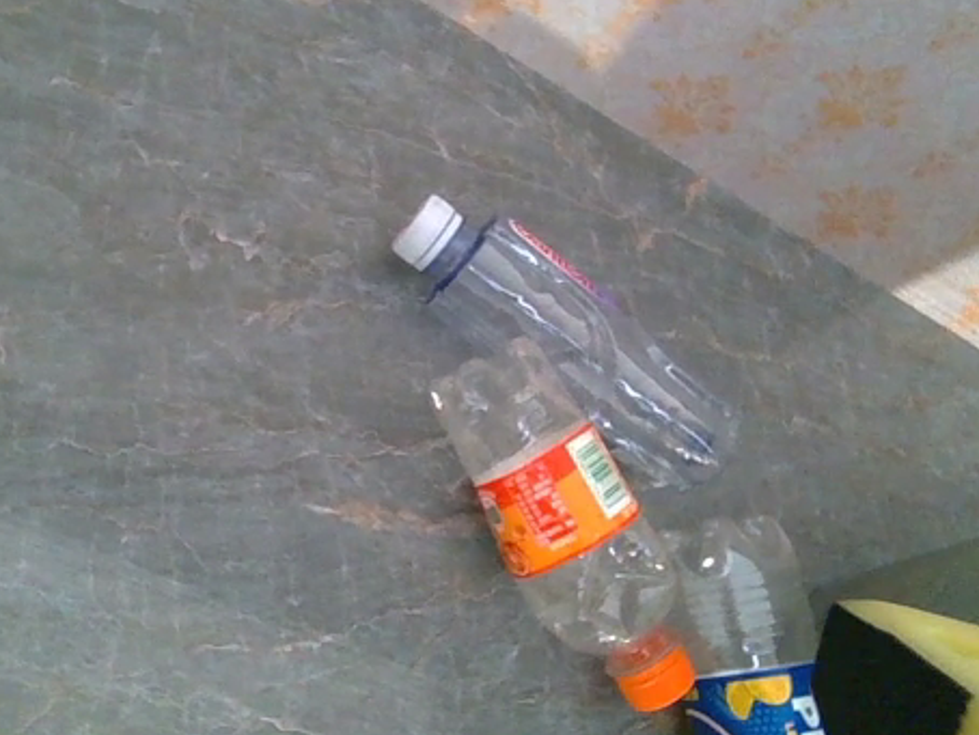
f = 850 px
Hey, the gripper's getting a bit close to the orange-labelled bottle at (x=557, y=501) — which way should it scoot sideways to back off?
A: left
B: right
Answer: A: left
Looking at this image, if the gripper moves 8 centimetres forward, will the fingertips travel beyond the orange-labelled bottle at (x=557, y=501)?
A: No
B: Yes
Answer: A: No
